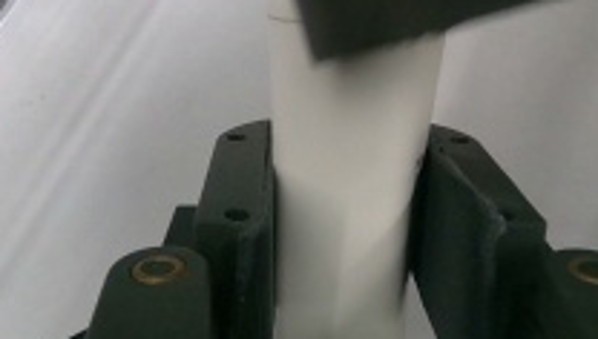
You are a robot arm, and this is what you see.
Am I right that the spot at pixel (113, 176) is closer to the camera than the white tube at pixel (346, 214), or not?
Options: Yes | No
=> No
Order the spot at pixel (389, 185) and the spot at pixel (326, 18) by distance to the camera: which is closest?
Options: the spot at pixel (326, 18) | the spot at pixel (389, 185)
=> the spot at pixel (326, 18)
Quick one: depth of the spot at pixel (245, 196)?
Options: 8.7cm | 4.9cm | 15.3cm
=> 8.7cm
How far back from the lens is the spot at pixel (559, 328)?
Options: 4.4cm | 6.9cm | 10.6cm | 16.5cm
=> 6.9cm
What's the z-distance of the spot at pixel (150, 268) from the camera?
Options: 12.0cm | 7.5cm
=> 7.5cm
Camera distance of the spot at pixel (504, 219)?
Options: 8.0cm | 3.1cm | 5.0cm
=> 8.0cm
